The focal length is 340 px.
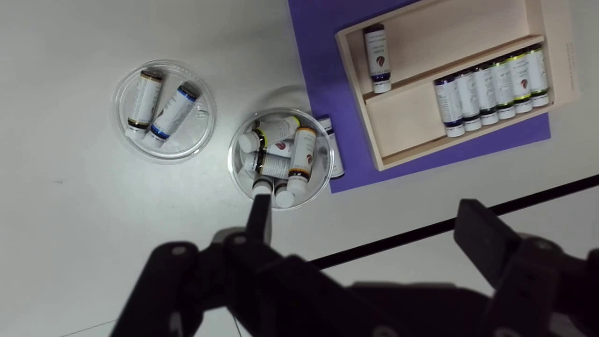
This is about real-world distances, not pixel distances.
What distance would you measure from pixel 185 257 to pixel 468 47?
18.20 inches

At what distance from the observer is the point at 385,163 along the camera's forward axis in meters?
0.450

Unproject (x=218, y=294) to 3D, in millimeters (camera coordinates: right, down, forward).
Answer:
(-28, 41, 115)

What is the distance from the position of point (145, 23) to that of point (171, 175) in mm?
183

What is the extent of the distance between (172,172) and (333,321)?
1.332 ft

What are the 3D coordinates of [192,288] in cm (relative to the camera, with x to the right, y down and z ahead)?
(-3.3, 3.6, 10.3)

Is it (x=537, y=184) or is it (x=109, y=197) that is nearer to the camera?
(x=109, y=197)

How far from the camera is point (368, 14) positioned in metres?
0.422

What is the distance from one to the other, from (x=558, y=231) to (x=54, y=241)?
72.5 centimetres

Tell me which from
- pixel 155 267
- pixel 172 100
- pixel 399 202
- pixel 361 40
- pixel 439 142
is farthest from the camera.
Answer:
pixel 399 202

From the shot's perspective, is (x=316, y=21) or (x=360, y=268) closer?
(x=316, y=21)

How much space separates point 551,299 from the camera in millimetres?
84

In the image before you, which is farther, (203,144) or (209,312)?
(209,312)

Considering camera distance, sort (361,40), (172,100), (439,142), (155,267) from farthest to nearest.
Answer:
(439,142) > (361,40) > (172,100) > (155,267)

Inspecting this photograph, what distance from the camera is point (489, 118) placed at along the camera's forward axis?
0.450 meters

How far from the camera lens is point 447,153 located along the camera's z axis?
0.476 meters

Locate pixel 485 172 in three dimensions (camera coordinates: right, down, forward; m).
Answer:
(0.266, 0.003, 0.496)

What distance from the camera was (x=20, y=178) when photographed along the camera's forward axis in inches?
16.51

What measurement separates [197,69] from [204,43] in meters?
0.032

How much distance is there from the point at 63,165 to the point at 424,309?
0.467 meters

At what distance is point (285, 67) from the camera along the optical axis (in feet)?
1.397

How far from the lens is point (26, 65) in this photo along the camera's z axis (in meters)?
0.391

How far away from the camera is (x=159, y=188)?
443 millimetres
